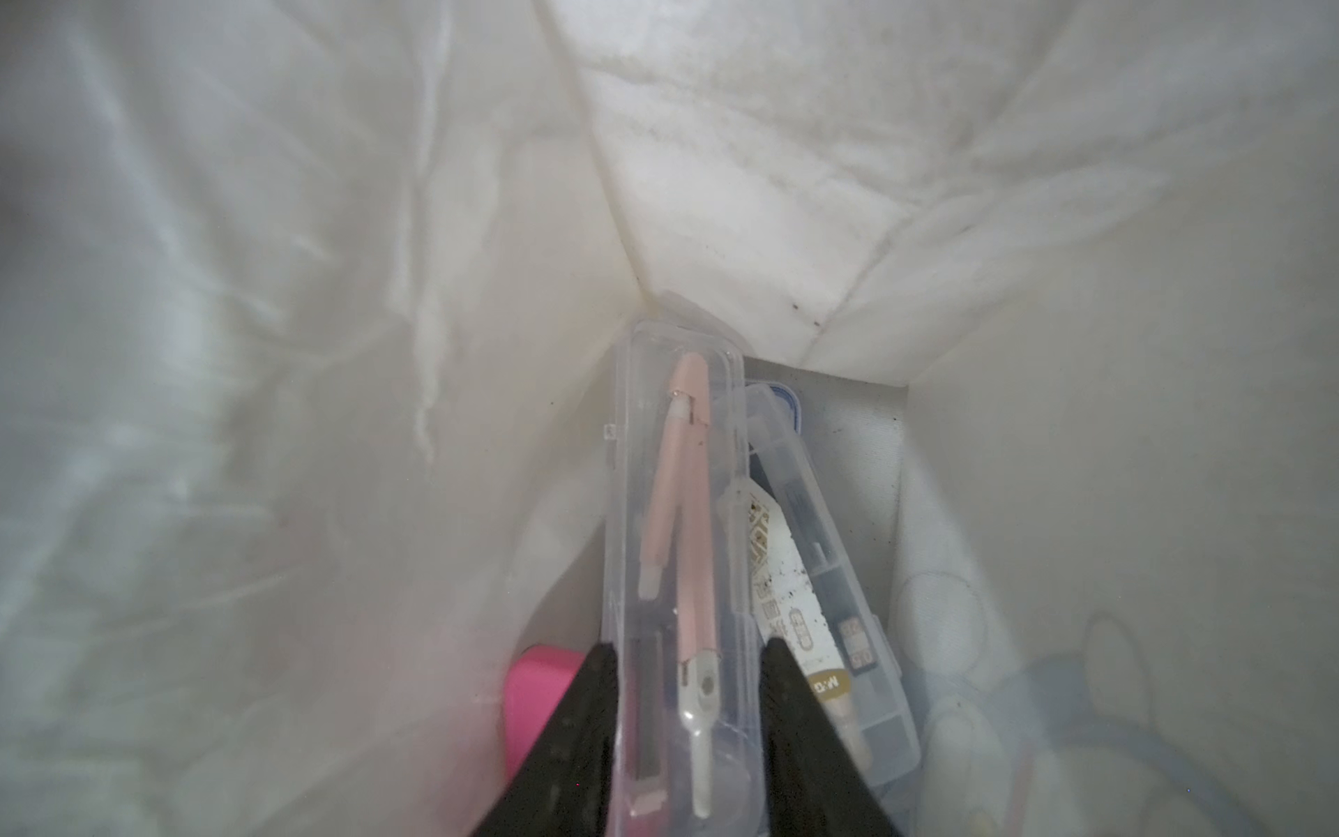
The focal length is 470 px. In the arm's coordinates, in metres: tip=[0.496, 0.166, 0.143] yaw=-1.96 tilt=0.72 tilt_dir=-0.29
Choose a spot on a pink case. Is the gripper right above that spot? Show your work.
Pink case: at (541, 675)
Spot straight below the gripper: (683, 667)
Offset right in the image ≈ -0.047 m
Offset up in the image ≈ -0.013 m
Image right, in the arm's axes = (cos(yaw), sin(yaw)) = (cos(-1.96), sin(-1.96)) = (-0.379, -0.925)
Image up, in the arm's axes = (-sin(yaw), cos(yaw)) = (0.925, -0.379)
Move = offset right × image right + offset up × image up = -0.047 × (-0.379, -0.925) + (-0.013) × (0.925, -0.379) = (0.006, 0.048) m
New position = tip + move = (0.496, 0.166) + (0.006, 0.048) = (0.502, 0.214) m
Length of the move = √(0.006² + 0.048²) = 0.048 m
Lined up (within 0.02 m)? 0.048 ≥ 0.02, so no
